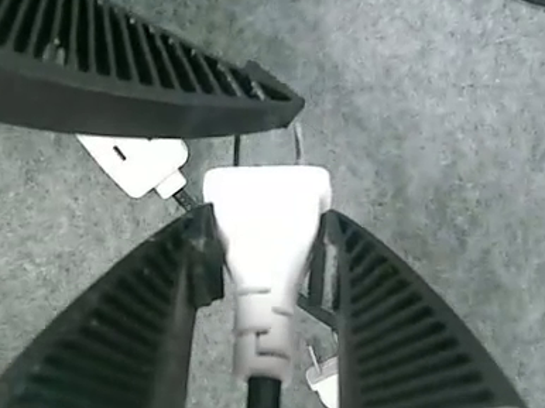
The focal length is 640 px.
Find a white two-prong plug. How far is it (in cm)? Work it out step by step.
Pixel: (264, 247)
Opposite edges: (268, 165), (268, 376)
Span in pixels = 376 - 165 = 211 px
True span ≈ 4.2 cm
Distance from the camera = focal length × true span / span in pixels = 640 × 4.2 / 211 = 12.7 cm
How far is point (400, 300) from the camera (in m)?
0.103
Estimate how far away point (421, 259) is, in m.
0.307
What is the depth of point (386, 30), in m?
0.297
